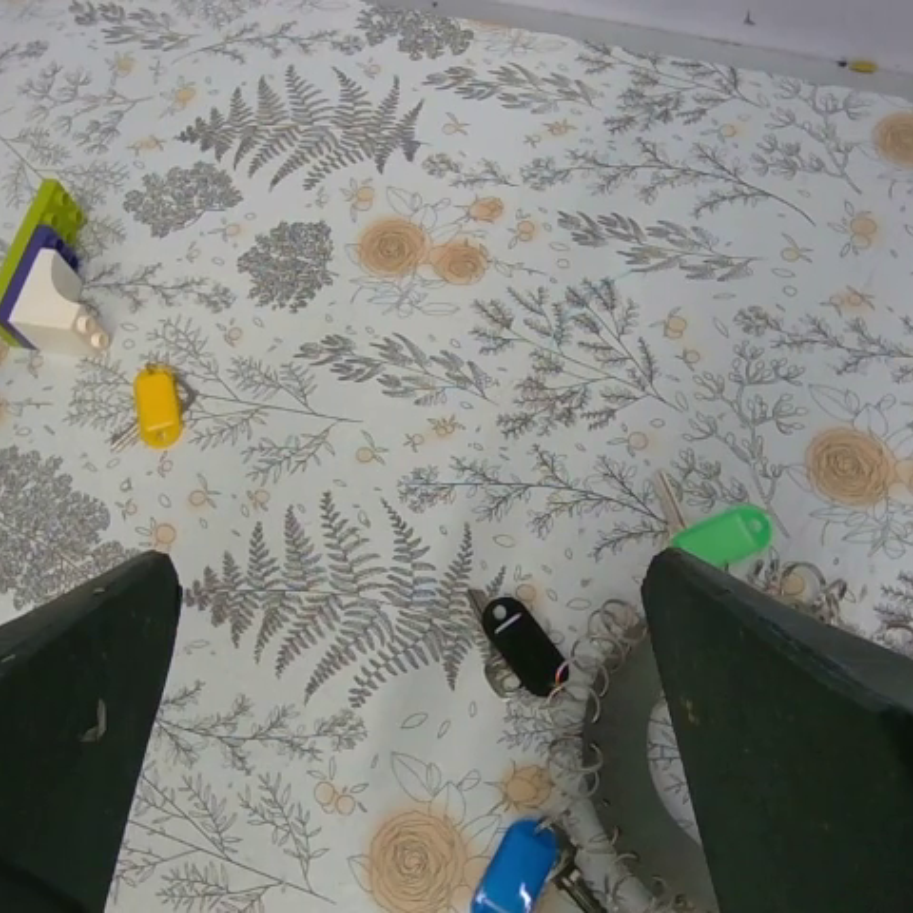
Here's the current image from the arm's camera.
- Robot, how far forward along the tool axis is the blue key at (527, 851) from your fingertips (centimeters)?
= 1.2
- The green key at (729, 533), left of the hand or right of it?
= right
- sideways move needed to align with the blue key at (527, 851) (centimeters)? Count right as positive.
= +4.7
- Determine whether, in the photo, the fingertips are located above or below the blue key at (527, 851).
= Above.
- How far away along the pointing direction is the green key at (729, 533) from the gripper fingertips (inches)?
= 5.4
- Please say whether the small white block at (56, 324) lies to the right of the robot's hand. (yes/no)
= No.
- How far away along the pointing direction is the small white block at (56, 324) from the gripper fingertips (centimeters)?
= 25.5
